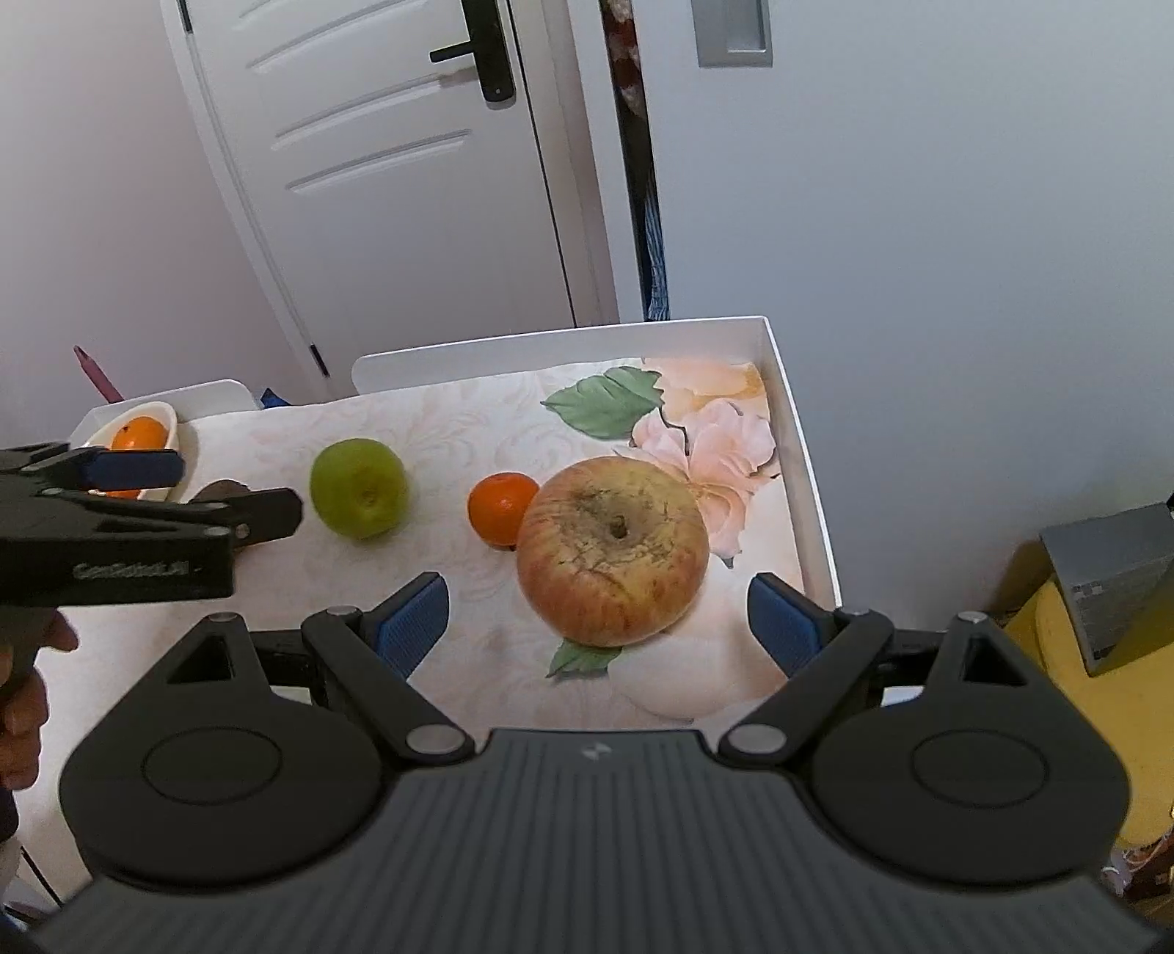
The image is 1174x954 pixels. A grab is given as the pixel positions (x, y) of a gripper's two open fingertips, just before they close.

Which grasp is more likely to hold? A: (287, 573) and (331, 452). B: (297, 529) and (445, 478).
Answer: B

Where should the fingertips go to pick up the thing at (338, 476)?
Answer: [[309, 521], [430, 484]]

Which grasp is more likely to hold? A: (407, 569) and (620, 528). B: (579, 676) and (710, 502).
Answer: B

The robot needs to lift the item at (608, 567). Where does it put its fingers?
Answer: [[499, 587], [729, 539]]

